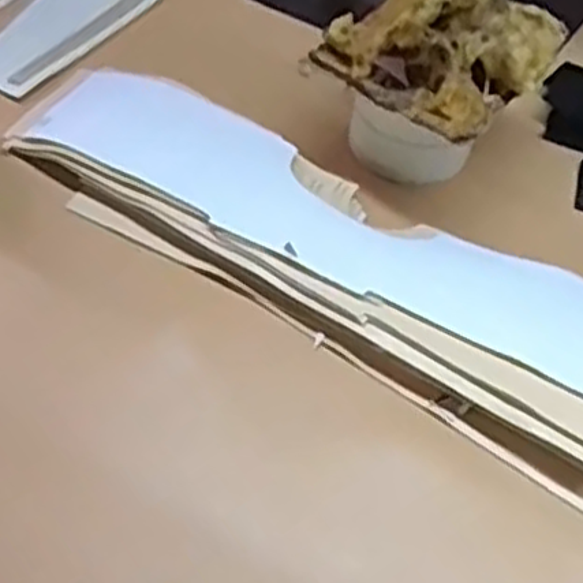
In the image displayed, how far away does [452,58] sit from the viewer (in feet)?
1.830

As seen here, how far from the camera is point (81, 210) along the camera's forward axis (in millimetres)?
572

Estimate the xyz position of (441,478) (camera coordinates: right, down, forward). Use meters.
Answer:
(0.081, 0.103, 0.482)

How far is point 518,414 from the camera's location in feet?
1.602

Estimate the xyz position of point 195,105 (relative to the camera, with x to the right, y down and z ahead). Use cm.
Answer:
(-6.5, -12.1, 61.2)

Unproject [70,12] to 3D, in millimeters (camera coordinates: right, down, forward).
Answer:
(-173, -212, 717)

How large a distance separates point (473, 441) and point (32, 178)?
329 millimetres

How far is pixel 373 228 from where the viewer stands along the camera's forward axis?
591 millimetres

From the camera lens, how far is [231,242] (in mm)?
545

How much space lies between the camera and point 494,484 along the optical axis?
1.562ft

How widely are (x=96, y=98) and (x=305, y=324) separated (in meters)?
0.223

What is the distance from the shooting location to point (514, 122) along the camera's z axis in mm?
666

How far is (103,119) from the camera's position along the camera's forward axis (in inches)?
23.81

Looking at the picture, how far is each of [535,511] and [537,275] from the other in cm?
15.1

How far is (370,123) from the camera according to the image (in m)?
0.615

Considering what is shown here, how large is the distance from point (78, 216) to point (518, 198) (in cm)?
29.8

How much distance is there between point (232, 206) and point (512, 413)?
22.4cm
